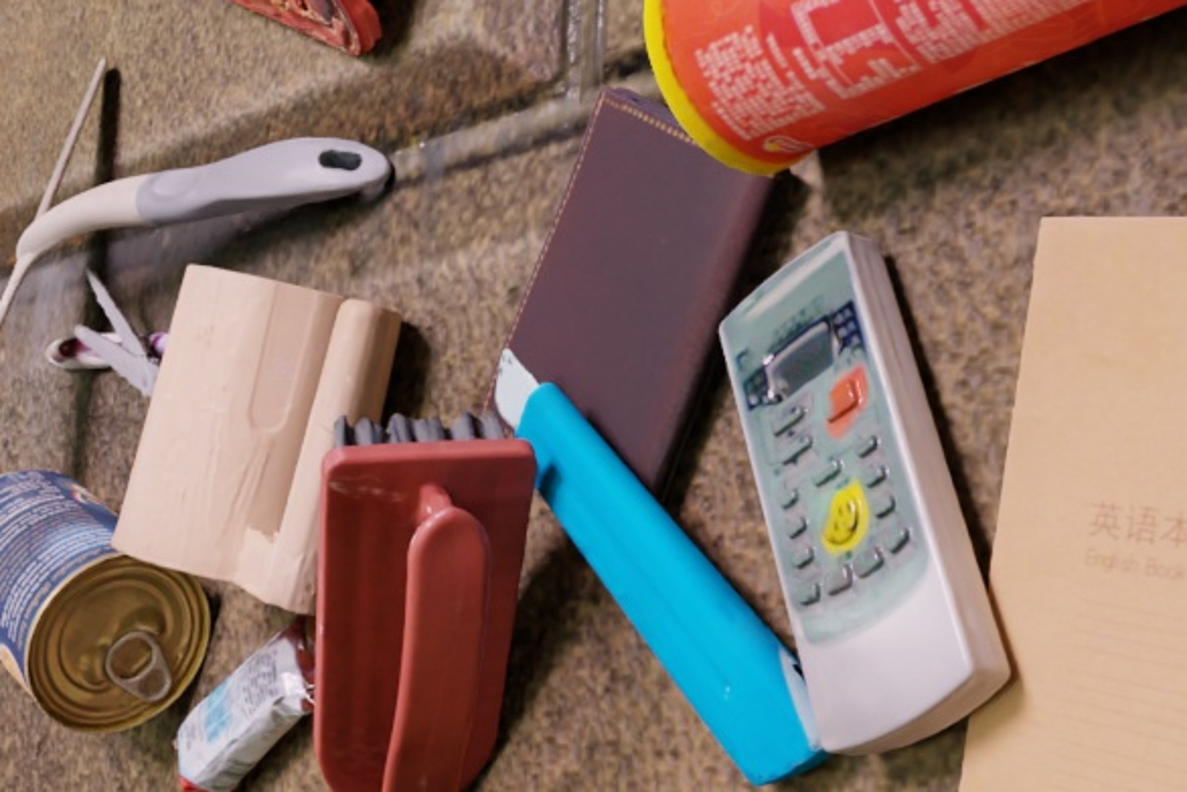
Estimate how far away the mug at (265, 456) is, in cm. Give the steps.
Edges: (296, 284), (217, 580)
True size ≈ 10.7 cm
Size in the image = √((296 − 217)² + (580 − 284)²) = 306 px
Focal length ≈ 1860 px
Depth = focal length × true size / size in the image = 1860 × 10.7 / 306 = 65.0 cm
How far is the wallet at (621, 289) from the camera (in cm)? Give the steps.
Edges: (605, 89), (657, 492)
True size ≈ 12.8 cm
Size in the image = √((657 − 605)² + (492 − 89)²) = 406 px
Depth = focal length × true size / size in the image = 1860 × 12.8 / 406 = 58.6 cm
